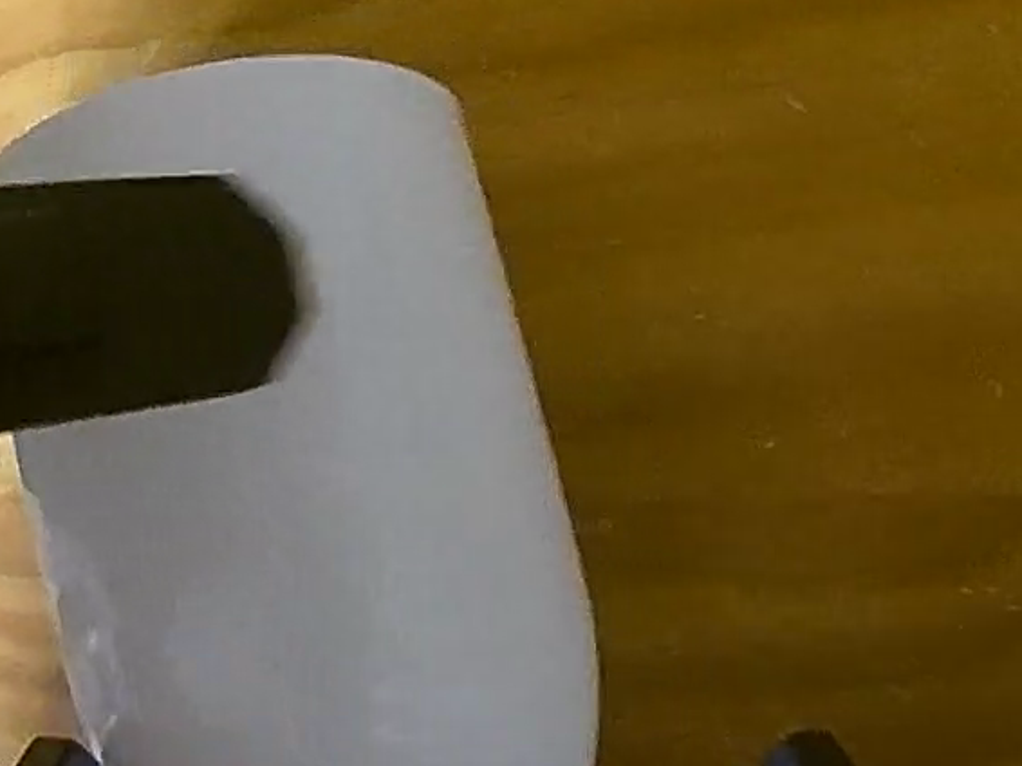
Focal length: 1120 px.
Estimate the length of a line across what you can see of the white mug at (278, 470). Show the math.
Real span ≈ 6.1 cm
Edge pixels: (36, 528), (539, 409)
Span in pixels = √((539 - 36)² + (528 - 409)²) = 517 px
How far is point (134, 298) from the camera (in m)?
0.09
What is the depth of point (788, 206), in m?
0.14
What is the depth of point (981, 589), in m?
0.13
